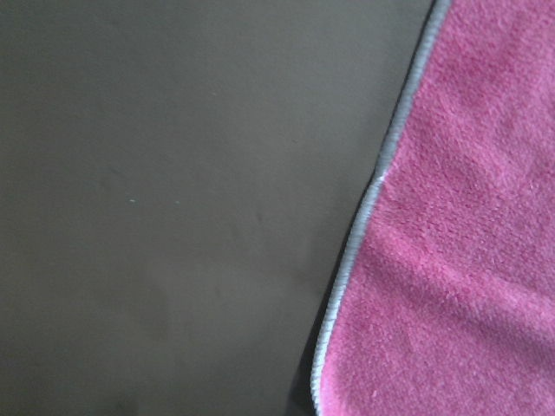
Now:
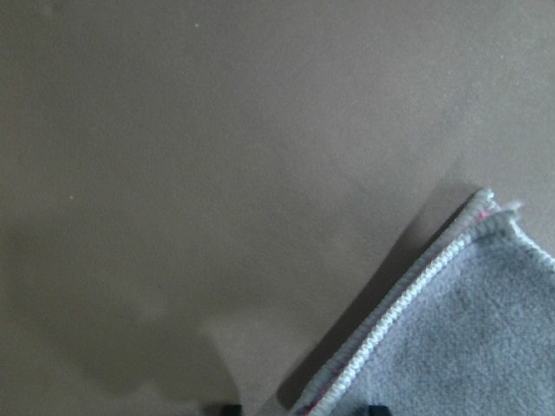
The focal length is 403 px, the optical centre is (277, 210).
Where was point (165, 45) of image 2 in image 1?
out of view
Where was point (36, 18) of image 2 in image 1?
out of view
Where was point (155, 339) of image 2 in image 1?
[301, 183]
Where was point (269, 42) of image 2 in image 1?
out of view
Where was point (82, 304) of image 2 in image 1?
[242, 171]
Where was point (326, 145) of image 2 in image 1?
out of view
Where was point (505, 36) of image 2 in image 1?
out of view
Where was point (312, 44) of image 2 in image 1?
out of view
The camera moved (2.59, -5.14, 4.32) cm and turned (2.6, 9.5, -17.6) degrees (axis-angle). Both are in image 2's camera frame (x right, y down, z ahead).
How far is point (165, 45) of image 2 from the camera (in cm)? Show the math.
Match in image 1: out of view, so can't triangulate
Depth by eye ~ 13.8 cm
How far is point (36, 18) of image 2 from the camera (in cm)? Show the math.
Match in image 1: out of view, so can't triangulate
Depth by eye ~ 13.0 cm
